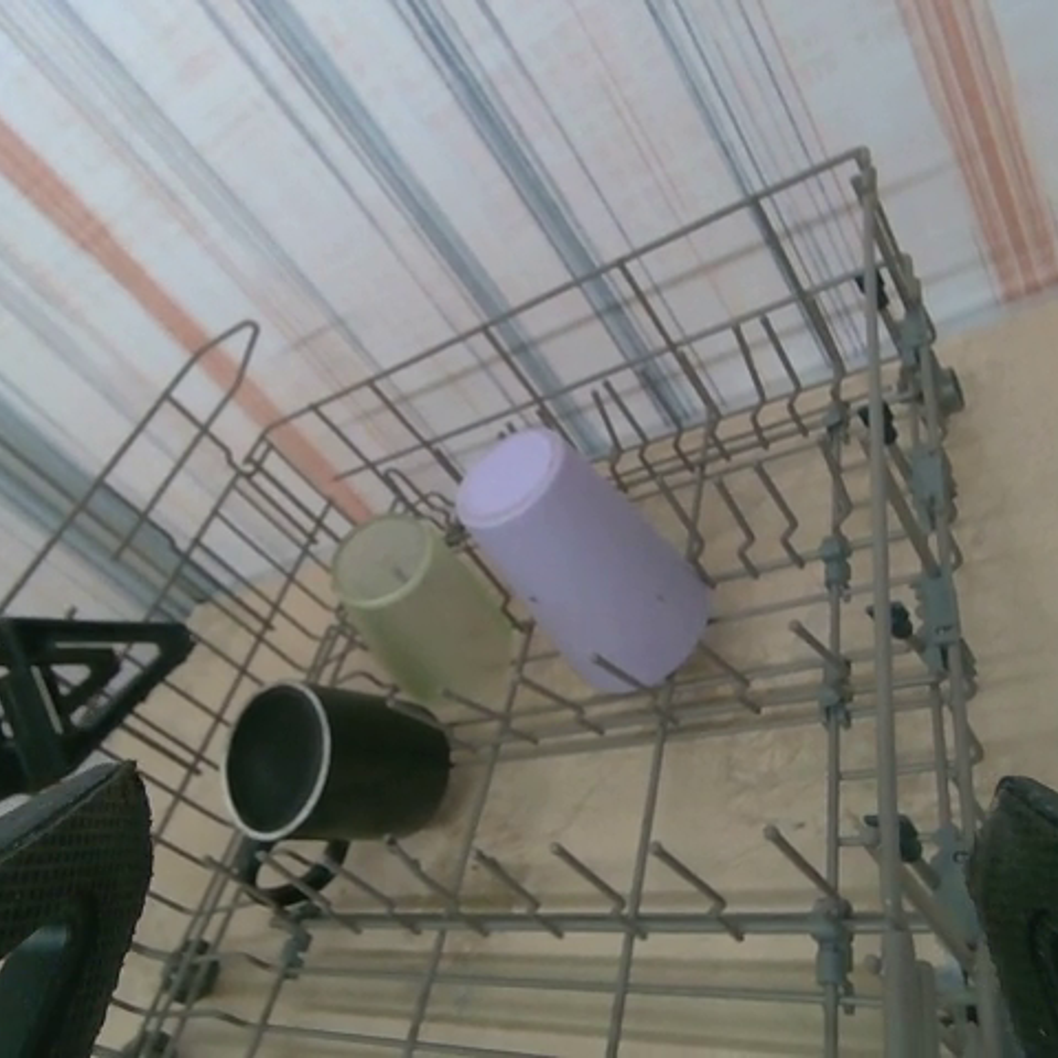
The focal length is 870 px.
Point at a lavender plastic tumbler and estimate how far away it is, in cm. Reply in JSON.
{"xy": [607, 585], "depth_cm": 41.0}
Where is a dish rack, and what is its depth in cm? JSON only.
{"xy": [708, 860], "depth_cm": 40.9}
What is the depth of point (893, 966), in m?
0.194
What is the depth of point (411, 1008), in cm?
44.8
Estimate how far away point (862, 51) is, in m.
0.500
